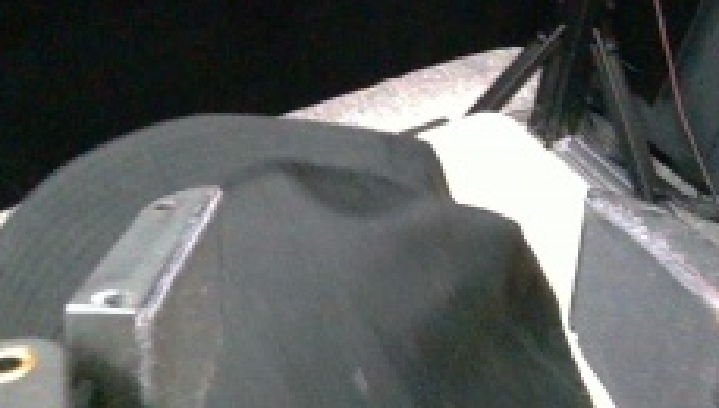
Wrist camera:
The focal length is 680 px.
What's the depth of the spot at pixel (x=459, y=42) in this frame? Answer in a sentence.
Along the camera's viewing axis, the spot at pixel (x=459, y=42) is 1.41 meters out.

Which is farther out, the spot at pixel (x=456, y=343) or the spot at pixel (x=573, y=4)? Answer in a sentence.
Between the spot at pixel (x=456, y=343) and the spot at pixel (x=573, y=4), the one lying at greater depth is the spot at pixel (x=573, y=4).

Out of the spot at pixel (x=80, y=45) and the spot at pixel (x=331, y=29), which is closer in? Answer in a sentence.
Between the spot at pixel (x=80, y=45) and the spot at pixel (x=331, y=29), the one more in the foreground is the spot at pixel (x=80, y=45).

